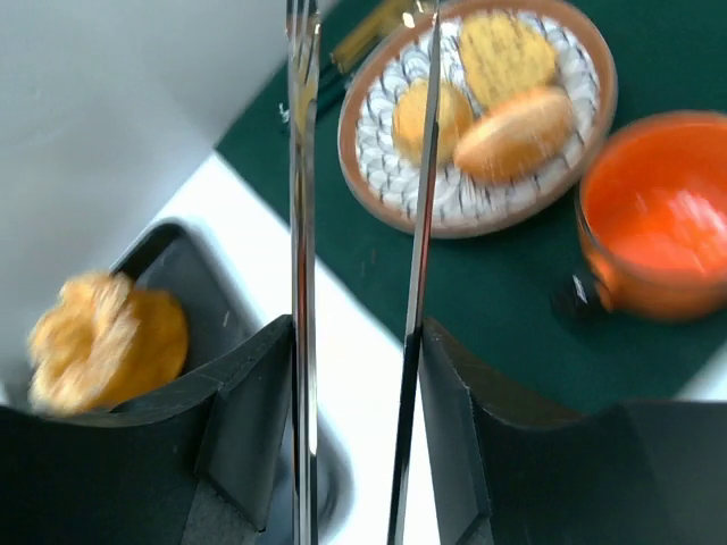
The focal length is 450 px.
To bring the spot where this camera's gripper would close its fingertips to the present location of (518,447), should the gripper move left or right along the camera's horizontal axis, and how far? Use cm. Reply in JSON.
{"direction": "right", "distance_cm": 2.1}

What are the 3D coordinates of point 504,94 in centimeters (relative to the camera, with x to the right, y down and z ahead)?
(9.5, -12.7, 32.2)

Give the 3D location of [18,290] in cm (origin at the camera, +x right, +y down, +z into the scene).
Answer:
(-38.0, 2.2, 47.2)

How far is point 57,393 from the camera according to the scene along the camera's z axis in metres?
0.36

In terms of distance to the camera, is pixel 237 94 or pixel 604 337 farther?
pixel 237 94

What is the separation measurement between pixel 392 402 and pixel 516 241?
0.481 ft

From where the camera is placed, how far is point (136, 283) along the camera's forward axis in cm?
47.7

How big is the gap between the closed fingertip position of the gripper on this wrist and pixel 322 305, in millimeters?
230

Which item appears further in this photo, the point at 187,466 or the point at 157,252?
the point at 157,252

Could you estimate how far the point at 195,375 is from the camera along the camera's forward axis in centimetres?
9.4

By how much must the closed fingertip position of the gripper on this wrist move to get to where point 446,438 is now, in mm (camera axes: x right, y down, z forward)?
(21, 16, -58)

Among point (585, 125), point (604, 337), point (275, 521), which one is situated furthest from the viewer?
point (275, 521)

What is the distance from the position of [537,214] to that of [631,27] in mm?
157

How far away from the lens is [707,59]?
0.960 ft

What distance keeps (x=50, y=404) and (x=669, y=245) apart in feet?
1.57

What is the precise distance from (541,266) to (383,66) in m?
0.22

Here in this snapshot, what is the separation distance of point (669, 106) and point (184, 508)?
1.160ft

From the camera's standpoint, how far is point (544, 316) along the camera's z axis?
29.3 cm

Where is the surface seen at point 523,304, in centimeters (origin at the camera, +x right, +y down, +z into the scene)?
(10.1, 2.4, 30.1)

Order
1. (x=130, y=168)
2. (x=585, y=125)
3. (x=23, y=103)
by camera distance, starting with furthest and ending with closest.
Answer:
(x=130, y=168) → (x=23, y=103) → (x=585, y=125)

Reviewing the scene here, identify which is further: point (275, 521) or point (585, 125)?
point (275, 521)

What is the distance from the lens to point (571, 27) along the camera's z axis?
0.31 meters

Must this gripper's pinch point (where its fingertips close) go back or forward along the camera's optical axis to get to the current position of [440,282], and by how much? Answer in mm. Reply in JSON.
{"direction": "forward", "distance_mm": 180}

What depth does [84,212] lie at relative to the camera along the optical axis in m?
0.46

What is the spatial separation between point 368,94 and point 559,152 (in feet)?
0.56

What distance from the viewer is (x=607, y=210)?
0.913ft

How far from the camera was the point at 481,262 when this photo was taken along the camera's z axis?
321 millimetres
